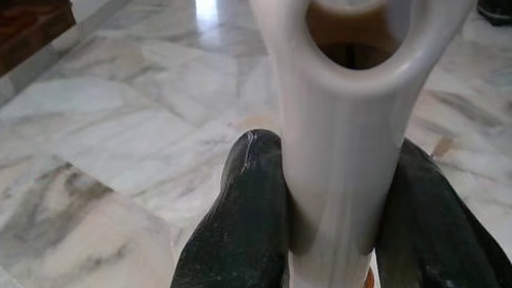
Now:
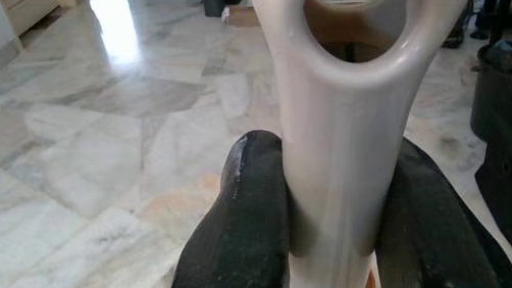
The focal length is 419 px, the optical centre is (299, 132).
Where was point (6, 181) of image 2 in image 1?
[129, 92]
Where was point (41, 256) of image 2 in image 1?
[160, 148]
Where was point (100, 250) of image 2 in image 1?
[205, 149]
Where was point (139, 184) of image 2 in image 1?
[236, 107]
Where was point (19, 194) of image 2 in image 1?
[140, 103]
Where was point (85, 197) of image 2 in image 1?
[192, 111]
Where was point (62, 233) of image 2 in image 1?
[175, 134]
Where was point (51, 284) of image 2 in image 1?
[168, 167]
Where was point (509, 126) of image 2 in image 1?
out of view
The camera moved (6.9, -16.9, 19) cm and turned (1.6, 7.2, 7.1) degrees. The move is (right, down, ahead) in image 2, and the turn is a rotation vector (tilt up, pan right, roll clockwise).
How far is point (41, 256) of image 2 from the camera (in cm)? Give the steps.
In image 1: (160, 148)
Lens distortion: small
Without the rotation = (160, 148) rotated by (-1.6, -7.2, -7.1) degrees = (102, 182)
Parallax in y = 182 − 256 = -74 px
Pixels from centre = 182 − 132 = 50 px
Depth = (focal length × move down − pixels from centre × move ahead) ÷ parallax = (419 × (-16.9) − 50 × 19) ÷ (-74) = (-7081.1 − 950) ÷ (-74) = -8031.1 ÷ (-74) = 108.5 cm
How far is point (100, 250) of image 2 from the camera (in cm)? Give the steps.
In image 1: (205, 149)
Lens distortion: small
Without the rotation = (205, 149) rotated by (-1.6, -7.2, -7.1) degrees = (151, 177)
Parallax in y = 177 − 250 = -73 px
Pixels from centre = 177 − 132 = 45 px
Depth = (focal length × move down − pixels from centre × move ahead) ÷ parallax = (419 × (-16.9) − 45 × 19) ÷ (-73) = (-7081.1 − 855) ÷ (-73) = -7936.1 ÷ (-73) = 108.7 cm
